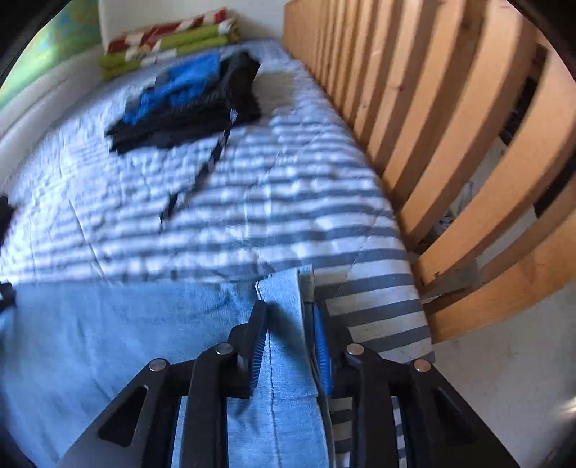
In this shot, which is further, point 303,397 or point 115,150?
point 115,150

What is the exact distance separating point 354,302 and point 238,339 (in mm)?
84

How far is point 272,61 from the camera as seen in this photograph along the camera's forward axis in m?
0.446

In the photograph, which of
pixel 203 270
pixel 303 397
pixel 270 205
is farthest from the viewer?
pixel 270 205

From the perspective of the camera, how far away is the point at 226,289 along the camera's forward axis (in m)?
0.138

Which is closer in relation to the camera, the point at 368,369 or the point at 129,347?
the point at 368,369

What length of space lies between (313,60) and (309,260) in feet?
1.711

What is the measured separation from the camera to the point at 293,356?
0.109 metres

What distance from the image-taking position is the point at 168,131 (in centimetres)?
21.4

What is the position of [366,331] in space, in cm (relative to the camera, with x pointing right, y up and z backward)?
(5.0, -5.2, -12.9)

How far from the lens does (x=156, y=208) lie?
0.573 ft

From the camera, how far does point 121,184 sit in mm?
193

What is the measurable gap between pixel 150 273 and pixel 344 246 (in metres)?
0.145

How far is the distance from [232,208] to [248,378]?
137mm

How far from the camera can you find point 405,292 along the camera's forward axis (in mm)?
141

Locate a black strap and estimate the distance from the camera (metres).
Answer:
[202,173], 0.197 metres

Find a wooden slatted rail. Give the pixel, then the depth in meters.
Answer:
[432, 144], 0.150 meters

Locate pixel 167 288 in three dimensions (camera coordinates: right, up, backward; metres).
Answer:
(-0.083, -0.027, -0.137)

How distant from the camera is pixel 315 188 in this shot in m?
0.187
